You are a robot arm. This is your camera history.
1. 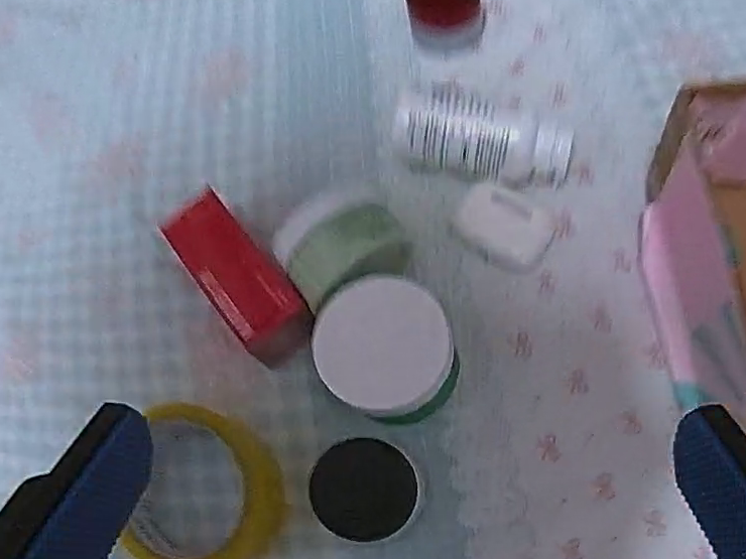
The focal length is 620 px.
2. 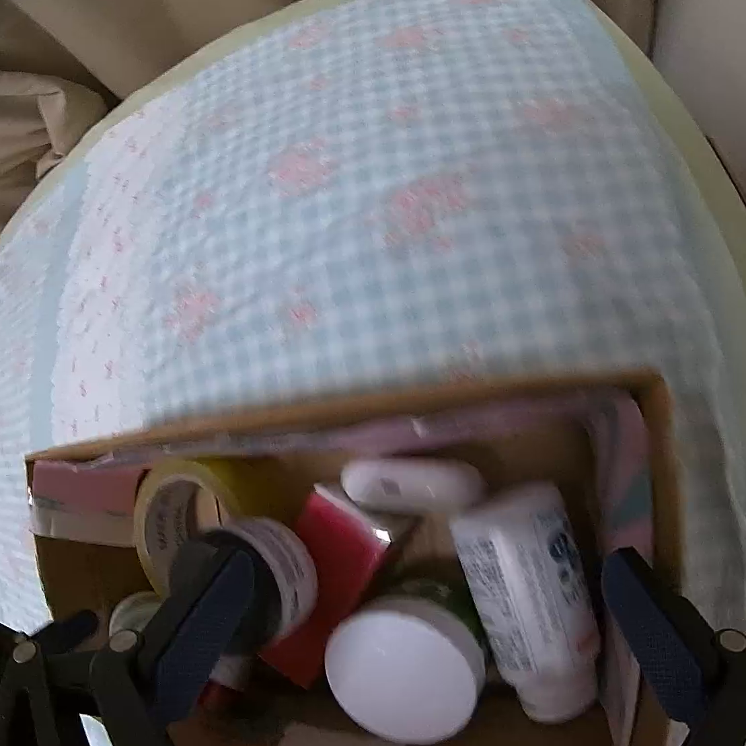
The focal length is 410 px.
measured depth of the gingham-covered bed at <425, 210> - 20.6 cm
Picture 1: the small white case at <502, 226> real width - 6.0 cm
